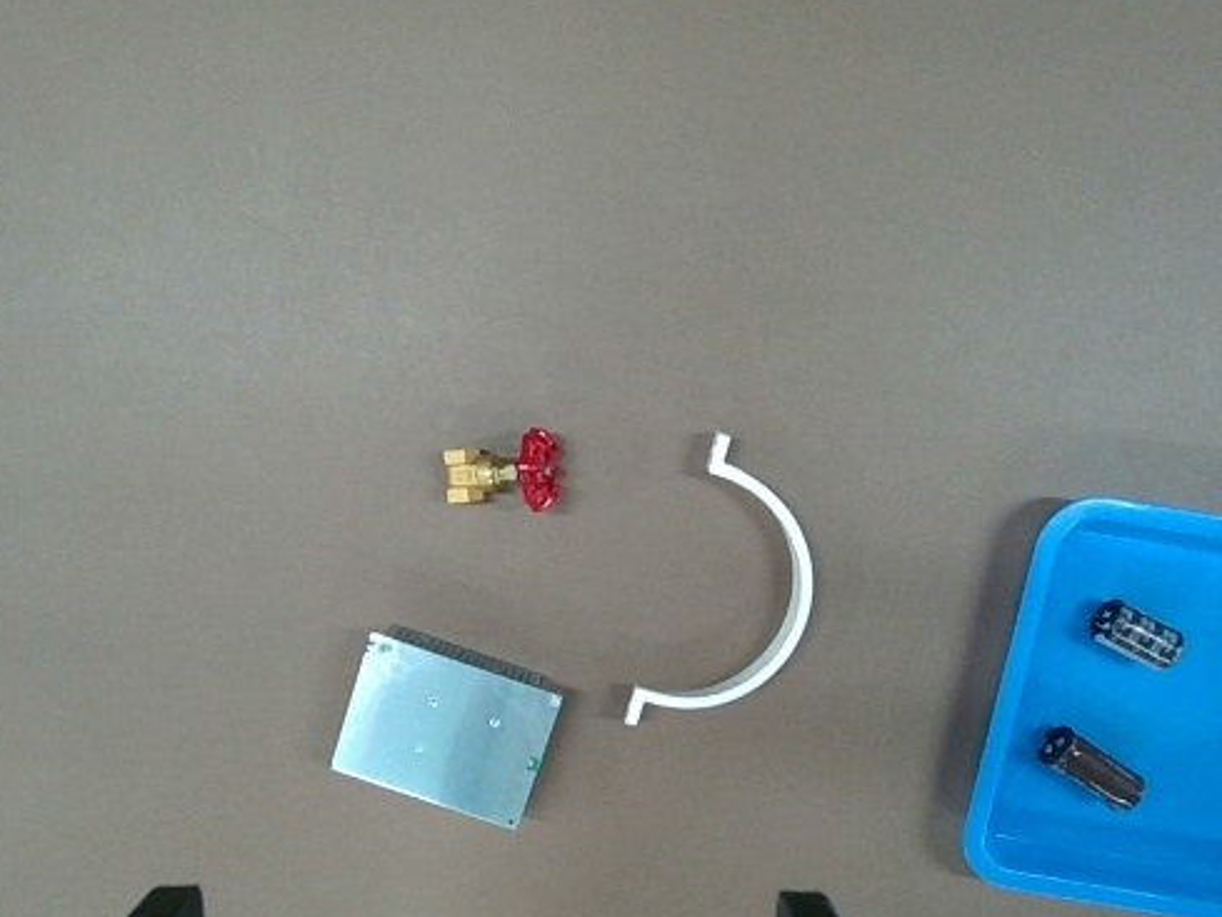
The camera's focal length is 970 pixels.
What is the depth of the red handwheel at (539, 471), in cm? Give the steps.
Physical size ~ 5.1 cm
Edge pixels: (539, 428), (539, 510)
Size in the image = 510 - 428 = 82 px
Depth = focal length * physical size / size in the image = 970 * 5.1 / 82 = 60.3 cm
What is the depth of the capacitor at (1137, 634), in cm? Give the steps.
Physical size ~ 5.8 cm
Edge pixels: (1093, 612), (1178, 655)
Size in the image = sqrt((1178 - 1093)**2 + (655 - 612)**2) = 95 px
Depth = focal length * physical size / size in the image = 970 * 5.8 / 95 = 59.2 cm
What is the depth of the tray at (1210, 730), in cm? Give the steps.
Physical size ~ 26.3 cm
Edge pixels: (1148, 909), (1214, 515)
Size in the image = sqrt((1214 - 1148)**2 + (909 - 515)**2) = 399 px
Depth = focal length * physical size / size in the image = 970 * 26.3 / 399 = 63.9 cm
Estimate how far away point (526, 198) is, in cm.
61.0
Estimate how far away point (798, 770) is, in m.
0.66
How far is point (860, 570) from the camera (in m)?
0.64
